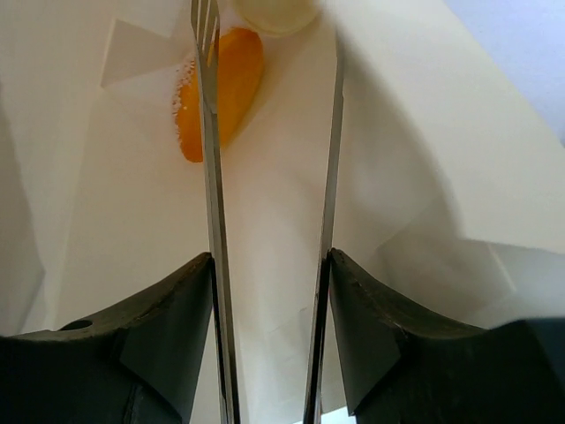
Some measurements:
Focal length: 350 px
Question: From this vantage point, how far off is the tan kraft paper bag near (397, 132)?
Answer: About 19.5 cm.

Question: From this vantage point, how far off is the surface at (125, 372)?
Answer: About 6.6 cm.

Question: From this vantage point, how far off is the surface at (89, 388)?
Answer: About 5.7 cm.

